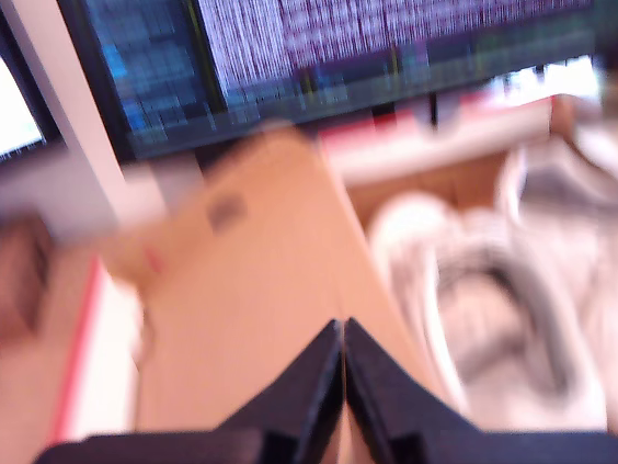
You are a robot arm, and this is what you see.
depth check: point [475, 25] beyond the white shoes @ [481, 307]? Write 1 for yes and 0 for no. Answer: 1
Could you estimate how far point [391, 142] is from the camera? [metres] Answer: 0.419 metres
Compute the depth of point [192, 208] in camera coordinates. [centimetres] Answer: 43.7 centimetres
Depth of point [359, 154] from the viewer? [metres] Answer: 0.419 metres
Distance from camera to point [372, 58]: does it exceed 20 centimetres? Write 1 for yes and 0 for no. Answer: 1
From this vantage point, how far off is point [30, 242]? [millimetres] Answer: 484 millimetres
